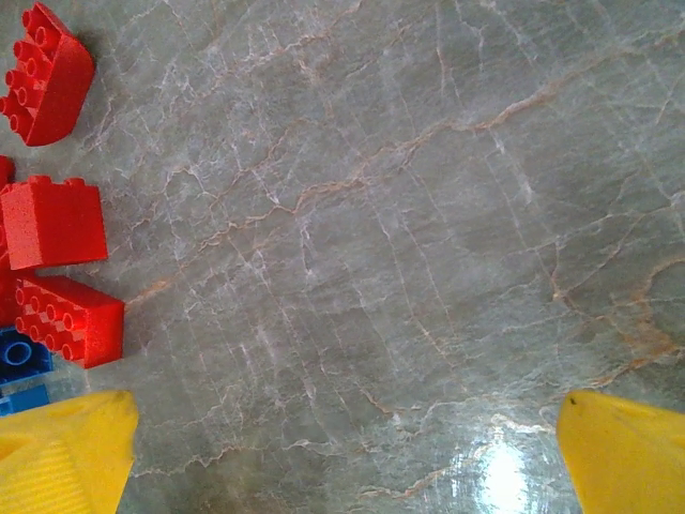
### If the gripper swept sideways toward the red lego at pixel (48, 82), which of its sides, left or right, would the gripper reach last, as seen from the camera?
left

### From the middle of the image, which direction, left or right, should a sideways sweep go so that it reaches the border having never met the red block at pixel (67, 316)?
right

